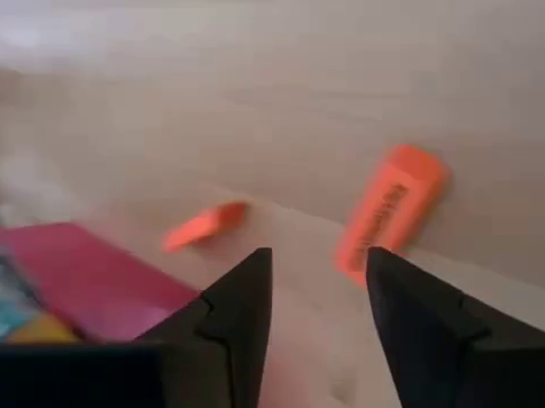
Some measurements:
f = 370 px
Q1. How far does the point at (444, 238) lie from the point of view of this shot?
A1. I'd say 0.140 metres.

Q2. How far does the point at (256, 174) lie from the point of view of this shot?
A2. I'd say 0.193 metres.

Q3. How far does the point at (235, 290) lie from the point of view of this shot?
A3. I'd say 0.075 metres.

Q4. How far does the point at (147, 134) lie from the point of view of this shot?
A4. I'd say 0.245 metres.

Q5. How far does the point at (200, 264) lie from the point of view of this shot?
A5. I'd say 0.241 metres.

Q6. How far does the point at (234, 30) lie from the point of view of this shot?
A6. I'd say 0.182 metres.

